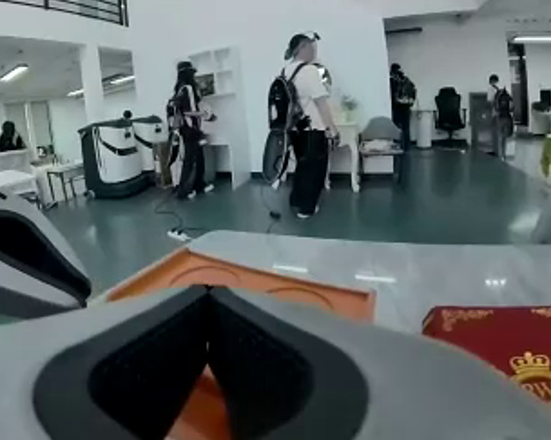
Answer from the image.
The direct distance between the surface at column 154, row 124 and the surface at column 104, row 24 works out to 6.2 ft.
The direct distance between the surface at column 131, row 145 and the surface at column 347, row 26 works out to 10.4 ft.
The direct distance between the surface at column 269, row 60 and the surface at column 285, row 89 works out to 4.0 ft.
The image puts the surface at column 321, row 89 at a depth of 7.3 ft.
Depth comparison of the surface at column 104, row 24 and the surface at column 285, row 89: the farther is the surface at column 104, row 24.
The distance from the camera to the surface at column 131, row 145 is 10.6 ft.
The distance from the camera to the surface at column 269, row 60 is 9.9 ft.
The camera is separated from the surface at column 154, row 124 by 11.7 ft.
